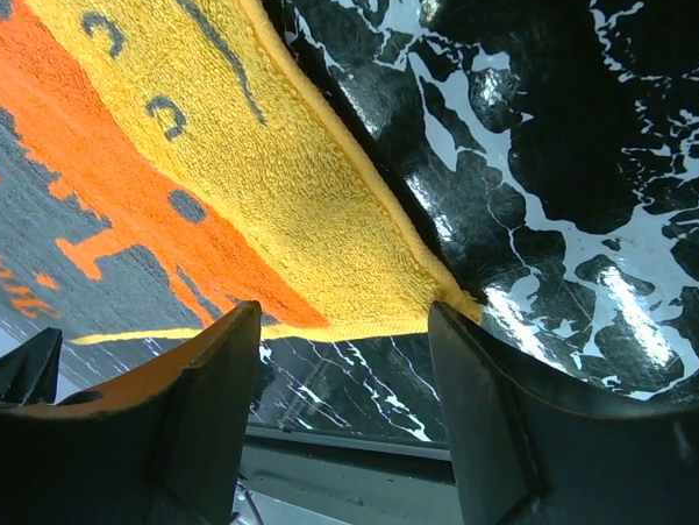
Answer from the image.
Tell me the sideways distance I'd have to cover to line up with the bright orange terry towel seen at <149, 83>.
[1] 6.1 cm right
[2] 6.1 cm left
2
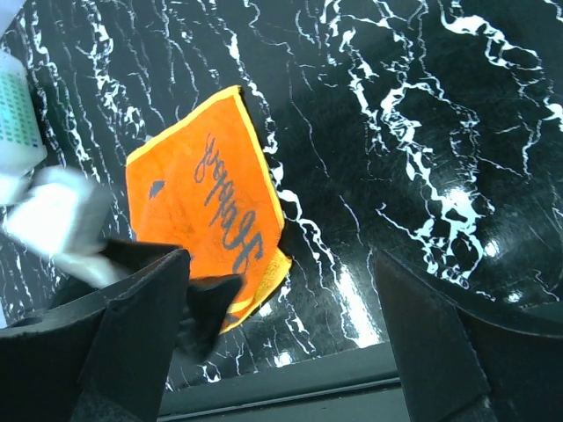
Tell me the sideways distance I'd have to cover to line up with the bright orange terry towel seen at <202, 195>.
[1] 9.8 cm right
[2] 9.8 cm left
2
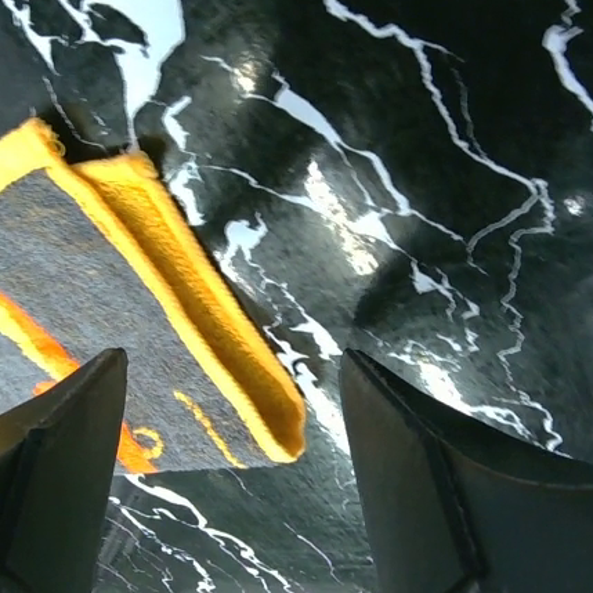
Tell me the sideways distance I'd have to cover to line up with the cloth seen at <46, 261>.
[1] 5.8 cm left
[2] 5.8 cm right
1
